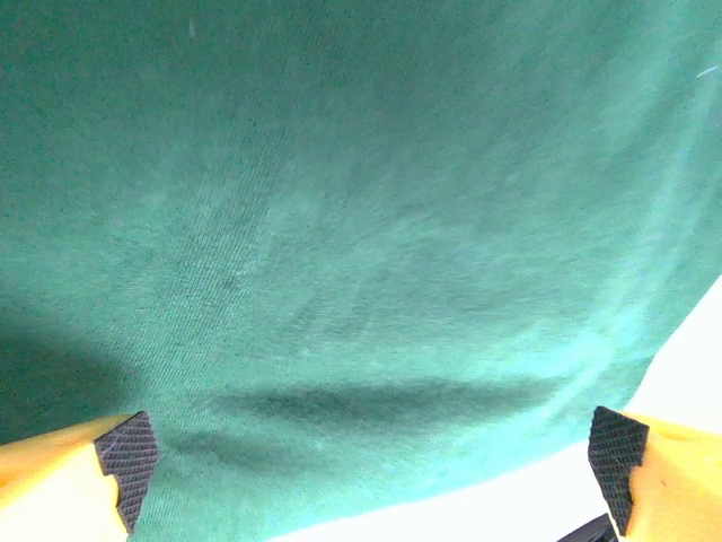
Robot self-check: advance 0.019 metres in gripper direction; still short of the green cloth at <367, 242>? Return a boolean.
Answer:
True
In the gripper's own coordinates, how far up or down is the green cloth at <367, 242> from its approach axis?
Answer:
0.028 metres up
